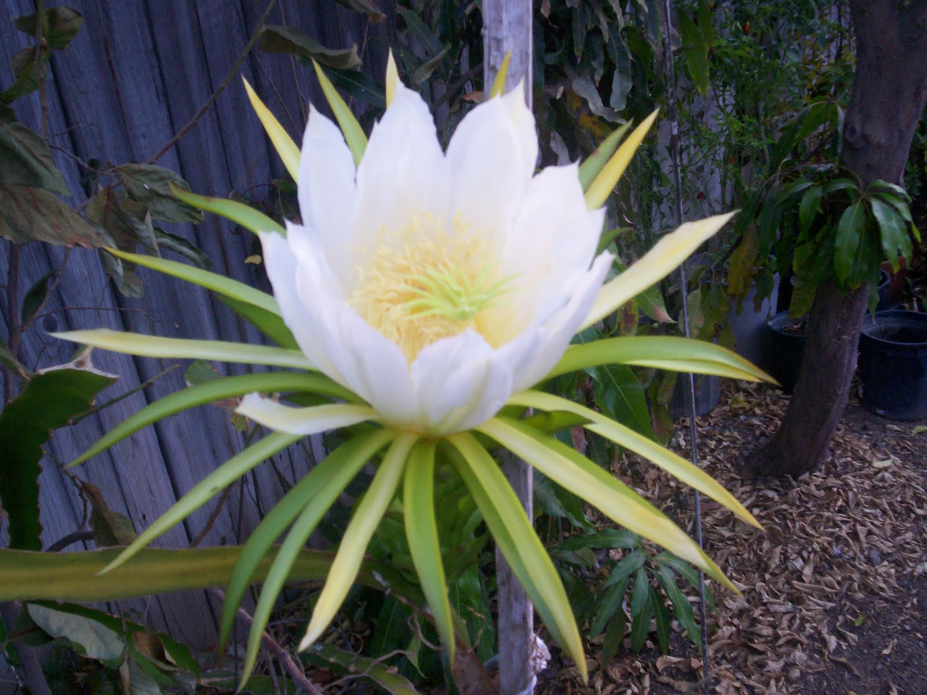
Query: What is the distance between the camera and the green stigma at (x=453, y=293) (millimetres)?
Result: Approximately 333 millimetres
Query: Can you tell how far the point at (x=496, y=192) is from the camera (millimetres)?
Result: Approximately 337 millimetres
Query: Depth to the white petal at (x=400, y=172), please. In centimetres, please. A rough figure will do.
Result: Approximately 33 centimetres
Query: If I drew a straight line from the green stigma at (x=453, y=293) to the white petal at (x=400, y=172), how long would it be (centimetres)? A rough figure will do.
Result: Approximately 5 centimetres
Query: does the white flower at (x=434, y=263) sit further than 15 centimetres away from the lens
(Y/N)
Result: Y
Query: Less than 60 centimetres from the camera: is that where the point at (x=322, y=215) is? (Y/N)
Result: Y
